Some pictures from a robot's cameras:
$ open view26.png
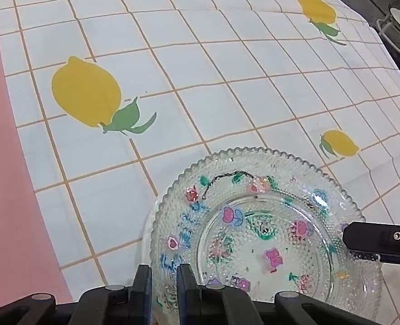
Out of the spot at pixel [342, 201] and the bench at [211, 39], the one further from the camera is the bench at [211, 39].
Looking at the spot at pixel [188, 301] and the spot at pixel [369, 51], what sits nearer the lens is the spot at pixel [188, 301].
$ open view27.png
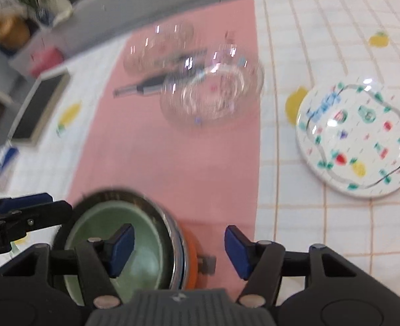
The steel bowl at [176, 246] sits 15.4 centimeters from the camera.
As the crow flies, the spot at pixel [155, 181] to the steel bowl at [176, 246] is 16.2 centimeters.
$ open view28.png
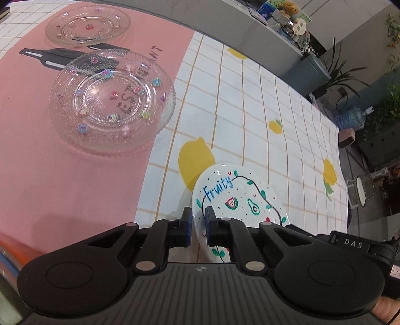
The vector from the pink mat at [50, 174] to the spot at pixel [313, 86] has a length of 153.2 centimeters.
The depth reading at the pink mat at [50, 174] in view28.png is 13.5 centimeters.
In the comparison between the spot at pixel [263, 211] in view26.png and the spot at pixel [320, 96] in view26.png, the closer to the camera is the spot at pixel [263, 211] in view26.png.
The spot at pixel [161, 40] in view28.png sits 26.5 centimeters from the camera.
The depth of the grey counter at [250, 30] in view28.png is 103.1 centimeters.
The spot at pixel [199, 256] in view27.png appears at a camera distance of 24.5 centimeters.
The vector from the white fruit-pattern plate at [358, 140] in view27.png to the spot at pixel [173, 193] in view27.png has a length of 21.9 centimeters.
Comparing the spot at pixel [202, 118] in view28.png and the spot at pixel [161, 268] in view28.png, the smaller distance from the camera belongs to the spot at pixel [161, 268] in view28.png.
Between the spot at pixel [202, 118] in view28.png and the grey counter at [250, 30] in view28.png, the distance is 125.1 centimeters.
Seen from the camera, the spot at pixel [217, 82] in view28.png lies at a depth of 28.8 centimeters.
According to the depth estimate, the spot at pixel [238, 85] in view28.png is 31.3 centimeters from the camera.
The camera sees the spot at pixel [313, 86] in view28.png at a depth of 112.9 centimeters.
